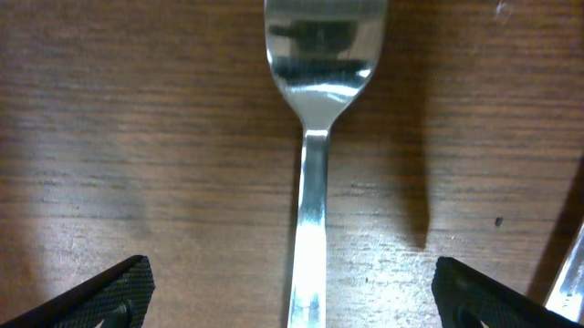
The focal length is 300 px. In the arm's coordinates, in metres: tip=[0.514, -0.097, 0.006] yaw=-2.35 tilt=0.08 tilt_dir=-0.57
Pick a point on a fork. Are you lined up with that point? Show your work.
Fork: pixel (323, 32)
Where the gripper would land: (289, 258)
Error right in the image ≈ 0.009 m
Error up in the image ≈ 0.071 m
Image right, in the arm's axes = (cos(yaw), sin(yaw)) = (cos(-2.35), sin(-2.35)) = (-0.703, -0.711)
Image up, in the arm's axes = (-sin(yaw), cos(yaw)) = (0.711, -0.703)
Move = error right · image right + error up · image up = 0.009 · (-0.703, -0.711) + 0.071 · (0.711, -0.703) = (0.044, -0.056) m
Goal = tip + move = (0.514, -0.097) + (0.044, -0.056) = (0.558, -0.153) m
Length of the move = √(0.044² + (-0.056)²) = 0.071 m
Lined up (within 0.02 m)? 0.071 ≥ 0.02, so no
